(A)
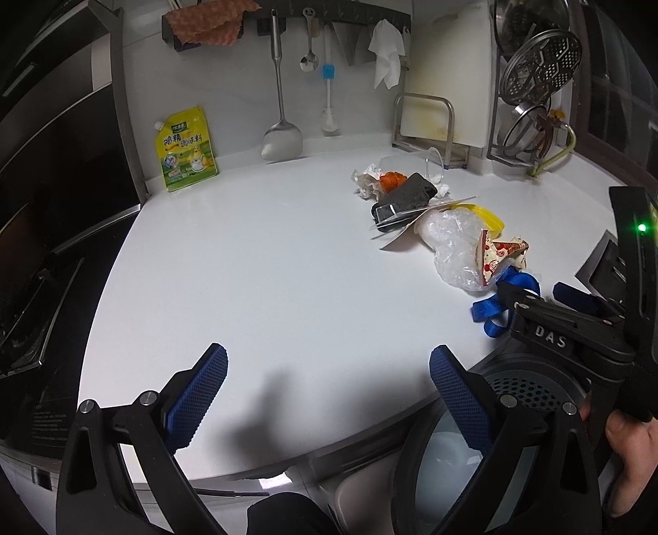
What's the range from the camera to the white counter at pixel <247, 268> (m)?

0.252

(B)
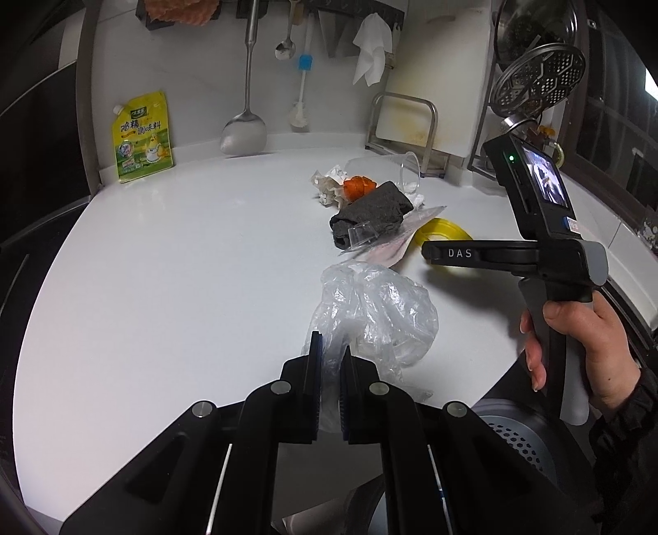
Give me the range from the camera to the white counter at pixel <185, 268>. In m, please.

0.204

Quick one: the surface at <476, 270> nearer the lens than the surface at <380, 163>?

Yep

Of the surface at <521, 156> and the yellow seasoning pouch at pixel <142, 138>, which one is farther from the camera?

yellow seasoning pouch at pixel <142, 138>

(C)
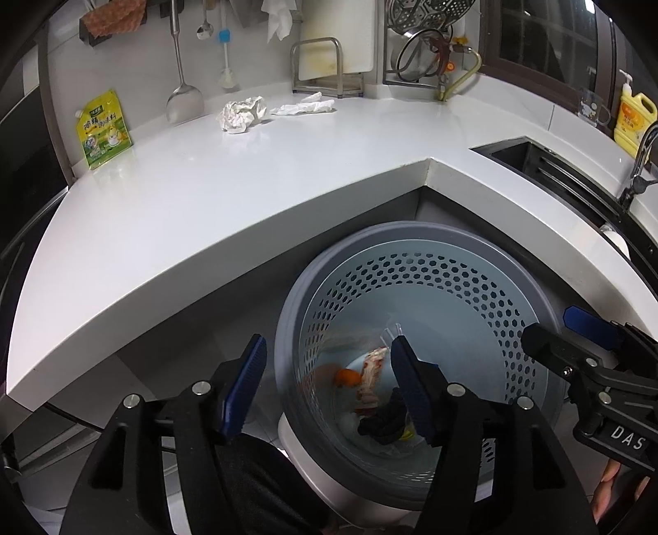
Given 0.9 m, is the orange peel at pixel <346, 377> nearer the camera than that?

Yep

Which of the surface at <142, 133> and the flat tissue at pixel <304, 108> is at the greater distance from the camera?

surface at <142, 133>

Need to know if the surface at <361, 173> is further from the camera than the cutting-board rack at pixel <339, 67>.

Nope

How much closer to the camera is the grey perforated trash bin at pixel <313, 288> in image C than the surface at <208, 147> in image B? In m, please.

0.233

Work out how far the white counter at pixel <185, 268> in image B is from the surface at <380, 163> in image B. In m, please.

0.269

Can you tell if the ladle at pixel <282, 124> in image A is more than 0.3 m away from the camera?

Yep

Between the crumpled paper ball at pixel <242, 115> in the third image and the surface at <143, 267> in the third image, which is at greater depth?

crumpled paper ball at pixel <242, 115> in the third image

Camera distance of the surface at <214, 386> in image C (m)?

0.072

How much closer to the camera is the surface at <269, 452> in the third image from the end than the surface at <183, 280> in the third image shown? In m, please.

0.021

